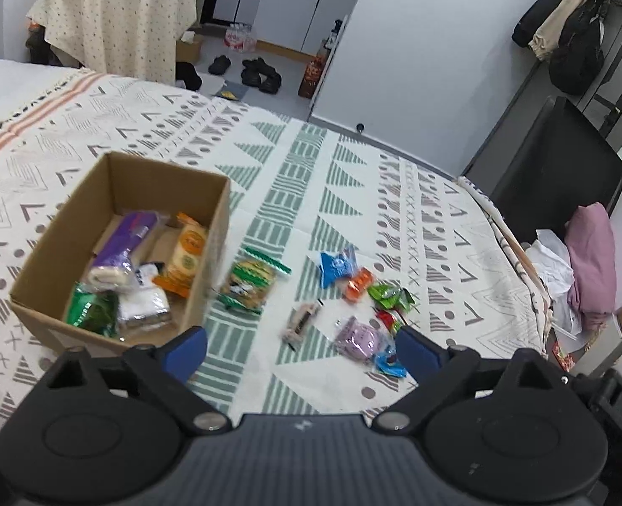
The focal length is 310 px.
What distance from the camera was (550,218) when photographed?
63.0cm

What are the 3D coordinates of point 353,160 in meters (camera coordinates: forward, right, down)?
(0.607, 0.087, -0.186)

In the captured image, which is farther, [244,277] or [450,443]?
[244,277]

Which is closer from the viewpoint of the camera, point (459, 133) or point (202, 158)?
point (202, 158)

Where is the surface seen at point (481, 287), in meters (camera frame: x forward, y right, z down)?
(0.476, 0.292, 0.058)

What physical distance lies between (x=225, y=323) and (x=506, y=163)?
1463 millimetres

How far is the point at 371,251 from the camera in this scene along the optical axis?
454 millimetres

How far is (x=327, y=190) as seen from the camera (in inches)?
20.35

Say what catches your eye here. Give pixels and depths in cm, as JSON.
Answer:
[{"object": "orange pack", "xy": [186, 254], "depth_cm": 30.3}, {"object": "green-edged cracker pack", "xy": [249, 281], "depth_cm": 33.0}, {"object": "lilac pack", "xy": [359, 338], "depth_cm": 33.1}, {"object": "black chair", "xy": [550, 176], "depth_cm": 58.5}, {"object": "cardboard box", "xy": [58, 248], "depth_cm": 22.3}, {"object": "brown bar", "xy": [301, 320], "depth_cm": 32.6}]

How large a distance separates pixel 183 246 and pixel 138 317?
0.09 metres

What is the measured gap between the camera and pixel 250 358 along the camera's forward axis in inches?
11.67

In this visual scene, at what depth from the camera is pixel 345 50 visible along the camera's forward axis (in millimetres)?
1272

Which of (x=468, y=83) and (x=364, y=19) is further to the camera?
(x=468, y=83)

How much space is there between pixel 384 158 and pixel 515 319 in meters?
0.42

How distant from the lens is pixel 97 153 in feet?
1.35

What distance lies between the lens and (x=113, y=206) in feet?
1.08

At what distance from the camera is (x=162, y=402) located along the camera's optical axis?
6.4 cm

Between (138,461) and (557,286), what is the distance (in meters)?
0.78
